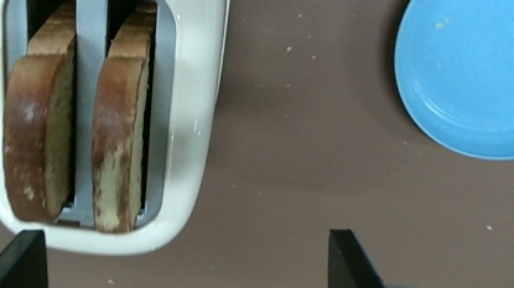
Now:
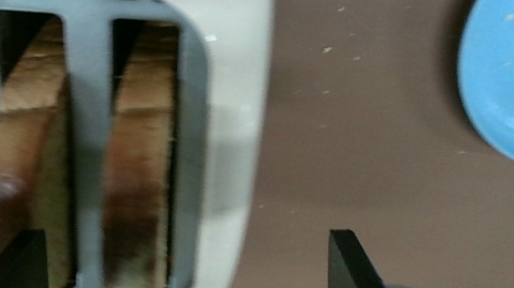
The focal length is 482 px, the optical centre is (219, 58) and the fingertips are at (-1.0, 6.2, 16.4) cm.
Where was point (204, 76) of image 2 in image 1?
[174, 39]
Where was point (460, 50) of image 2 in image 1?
[396, 52]
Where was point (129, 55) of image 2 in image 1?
[120, 25]
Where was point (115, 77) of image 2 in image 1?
[109, 39]
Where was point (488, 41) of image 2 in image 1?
[421, 45]
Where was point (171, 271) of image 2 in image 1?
[145, 196]
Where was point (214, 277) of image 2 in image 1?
[178, 202]
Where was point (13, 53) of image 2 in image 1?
[37, 23]
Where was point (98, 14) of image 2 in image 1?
out of view
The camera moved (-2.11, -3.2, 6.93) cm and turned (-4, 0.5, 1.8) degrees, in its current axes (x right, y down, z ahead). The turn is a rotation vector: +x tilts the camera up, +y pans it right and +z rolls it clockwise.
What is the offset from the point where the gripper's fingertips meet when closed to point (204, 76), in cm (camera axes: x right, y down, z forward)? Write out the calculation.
In image 1: (174, 39)
Lens distortion: small
Without the rotation = (174, 39) rotated by (4, -0.5, -1.8) degrees = (168, 7)
Parallax in y = 7 - 76 = -69 px
Pixels from centre = 7 - 58 = -51 px
Depth = (focal length * move down - pixels from centre * move ahead) / parallax = (482 * (-3.2) - (-51) * 6.93) / (-69) = (-1542.4 - (-353.43)) / (-69) = -1188.97 / (-69) = 17.2 cm
Right of the camera = (x - centre x) * depth / focal length = (204 - 219) * 17.2 / 482 = -0.5 cm
Down from the camera = (y - centre y) * depth / focal length = (76 - 58) * 17.2 / 482 = 0.6 cm
Offset = (right, down, depth) - fingertips = (-0.5, 0.6, 17.2) - (-1.0, 6.2, 16.4) = (0.5, -5.6, 0.8) cm
Between the fingers? no
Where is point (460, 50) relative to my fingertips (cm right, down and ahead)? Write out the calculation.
In image 1: (396, 52)
Lens distortion: small
Without the rotation = (396, 52) rotated by (4, -0.5, -1.8) degrees = (391, 13)
Parallax in x = 391 - 460 = -69 px
Pixels from centre = 391 - 219 = 172 px
Depth = (focal length * move right - pixels from centre * move ahead) / parallax = (482 * (-2.11) - 172 * 6.93) / (-69) = (-1017.02 - 1191.96) / (-69) = -2208.98 / (-69) = 32.0 cm
Right of the camera = (x - centre x) * depth / focal length = (460 - 219) * 32.0 / 482 = 16.0 cm
Down from the camera = (y - centre y) * depth / focal length = (50 - 58) * 32.0 / 482 = -0.5 cm
Offset = (right, down, depth) - fingertips = (16.0, -0.5, 32.0) - (-1.0, 6.2, 16.4) = (17.0, -6.7, 15.6) cm
Between the fingers? no
